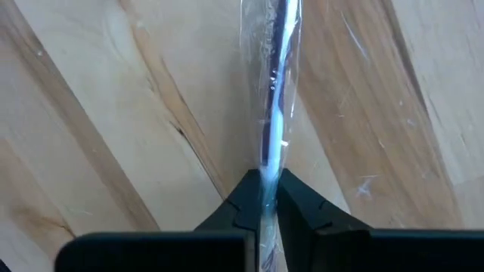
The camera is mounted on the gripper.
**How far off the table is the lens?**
9.5 centimetres

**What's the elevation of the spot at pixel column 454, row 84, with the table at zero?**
0.0 centimetres

